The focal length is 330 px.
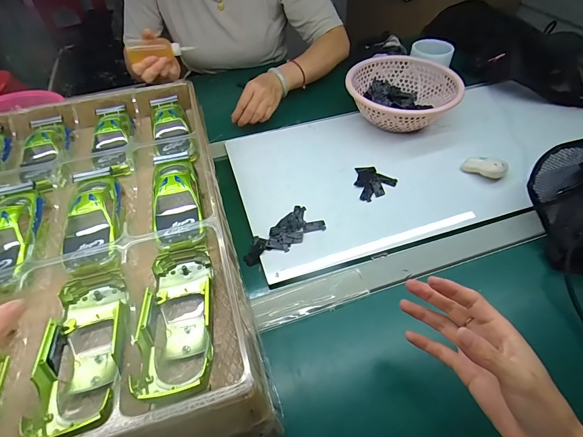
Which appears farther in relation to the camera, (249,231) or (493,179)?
(493,179)

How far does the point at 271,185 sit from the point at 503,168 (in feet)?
1.218

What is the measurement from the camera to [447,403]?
0.346 metres

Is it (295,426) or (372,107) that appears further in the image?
(372,107)

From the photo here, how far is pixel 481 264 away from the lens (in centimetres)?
48.2

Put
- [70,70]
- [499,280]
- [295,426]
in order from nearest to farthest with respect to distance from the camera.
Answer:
[295,426]
[499,280]
[70,70]

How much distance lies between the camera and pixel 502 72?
27.58 inches

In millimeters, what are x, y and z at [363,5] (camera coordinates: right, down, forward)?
(270, -795, 1244)

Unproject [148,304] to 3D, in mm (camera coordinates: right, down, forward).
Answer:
(-115, 69, 268)

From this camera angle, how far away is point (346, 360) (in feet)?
1.217

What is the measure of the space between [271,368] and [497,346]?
8.63 inches

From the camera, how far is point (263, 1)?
0.744m

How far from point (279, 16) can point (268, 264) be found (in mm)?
625

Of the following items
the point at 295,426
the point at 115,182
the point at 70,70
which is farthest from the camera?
the point at 70,70

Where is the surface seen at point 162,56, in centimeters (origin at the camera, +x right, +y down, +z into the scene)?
(-22.9, -28.7, 59.0)

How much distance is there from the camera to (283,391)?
0.355 m

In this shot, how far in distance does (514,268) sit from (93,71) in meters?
1.882

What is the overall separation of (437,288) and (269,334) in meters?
0.195

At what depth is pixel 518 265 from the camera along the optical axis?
45.4 cm

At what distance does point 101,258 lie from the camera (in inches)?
12.40

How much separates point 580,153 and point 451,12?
0.530m

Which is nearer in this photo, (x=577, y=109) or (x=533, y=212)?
(x=533, y=212)

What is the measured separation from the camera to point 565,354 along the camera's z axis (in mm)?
389
